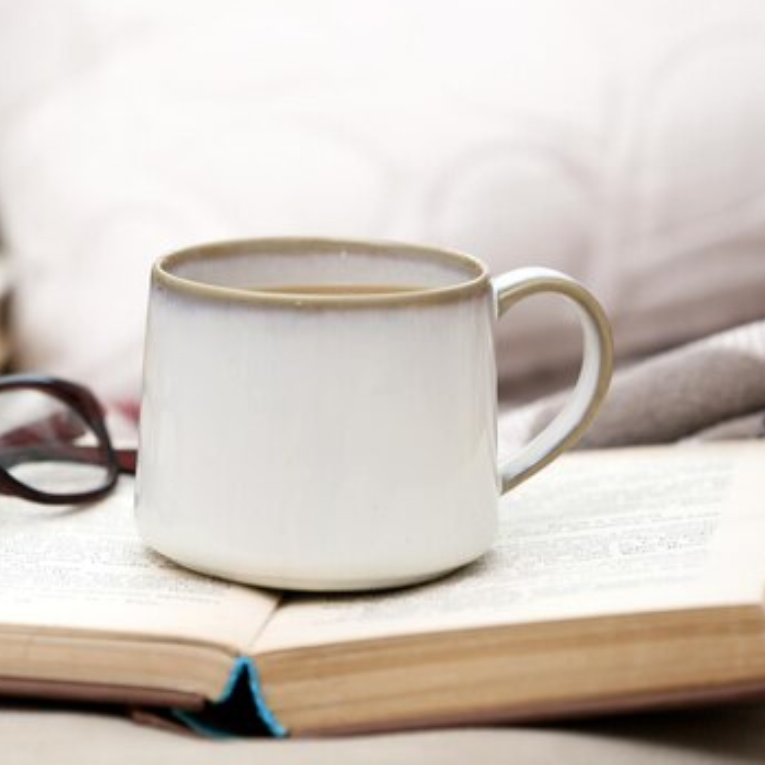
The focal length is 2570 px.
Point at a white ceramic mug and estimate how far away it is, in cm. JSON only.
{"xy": [334, 410], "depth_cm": 64.8}
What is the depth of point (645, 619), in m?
0.619
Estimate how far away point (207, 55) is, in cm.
94.4
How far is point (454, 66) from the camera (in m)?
0.912
